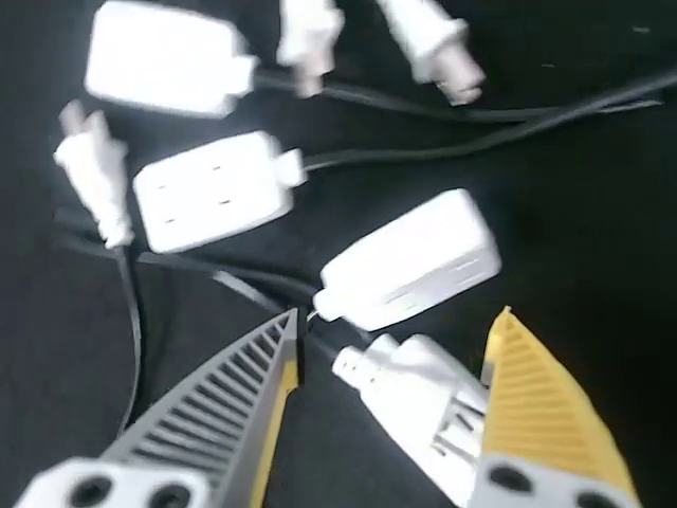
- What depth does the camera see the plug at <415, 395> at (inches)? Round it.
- 6 inches
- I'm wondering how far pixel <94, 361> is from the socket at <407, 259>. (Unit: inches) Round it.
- 6 inches
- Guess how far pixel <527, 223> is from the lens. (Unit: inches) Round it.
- 6 inches
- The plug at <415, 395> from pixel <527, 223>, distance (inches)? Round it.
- 3 inches
